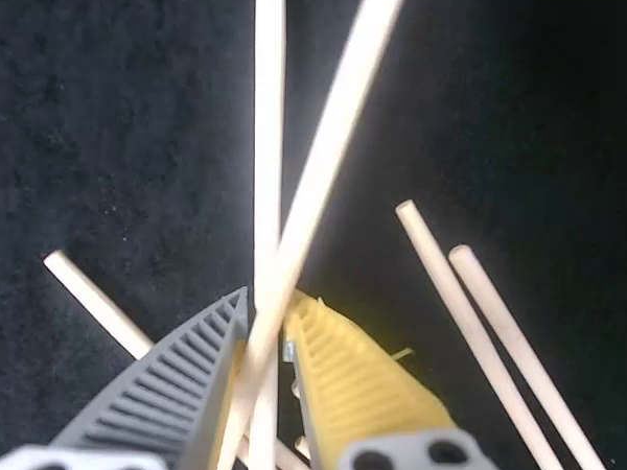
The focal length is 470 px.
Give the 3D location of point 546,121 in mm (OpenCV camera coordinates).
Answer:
(59, -29, 123)

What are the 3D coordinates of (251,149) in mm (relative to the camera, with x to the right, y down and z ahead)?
(-16, -22, 122)

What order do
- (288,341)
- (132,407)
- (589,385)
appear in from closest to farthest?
(132,407), (288,341), (589,385)

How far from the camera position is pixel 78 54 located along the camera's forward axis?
0.12 m

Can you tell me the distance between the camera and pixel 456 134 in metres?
0.12

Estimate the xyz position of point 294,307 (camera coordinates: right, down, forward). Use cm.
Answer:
(-0.5, 1.8, 11.9)

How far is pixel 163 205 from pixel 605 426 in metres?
0.14

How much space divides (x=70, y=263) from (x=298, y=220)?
0.217ft

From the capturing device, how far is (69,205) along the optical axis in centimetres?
12.5

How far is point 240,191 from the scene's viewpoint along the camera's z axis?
0.12 metres

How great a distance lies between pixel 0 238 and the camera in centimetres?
12.6

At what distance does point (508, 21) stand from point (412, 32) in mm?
23

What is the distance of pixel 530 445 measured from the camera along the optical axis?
14.3cm

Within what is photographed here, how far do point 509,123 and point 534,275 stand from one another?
0.04 meters

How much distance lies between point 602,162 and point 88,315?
14.4 cm

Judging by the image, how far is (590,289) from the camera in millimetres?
134

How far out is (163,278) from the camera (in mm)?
130

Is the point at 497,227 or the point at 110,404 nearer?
the point at 110,404

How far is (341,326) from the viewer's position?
0.11m

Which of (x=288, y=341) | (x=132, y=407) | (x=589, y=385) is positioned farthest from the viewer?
(x=589, y=385)

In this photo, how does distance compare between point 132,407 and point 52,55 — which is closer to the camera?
point 132,407

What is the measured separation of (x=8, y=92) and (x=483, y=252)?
0.13 m

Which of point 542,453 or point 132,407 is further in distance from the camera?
point 542,453
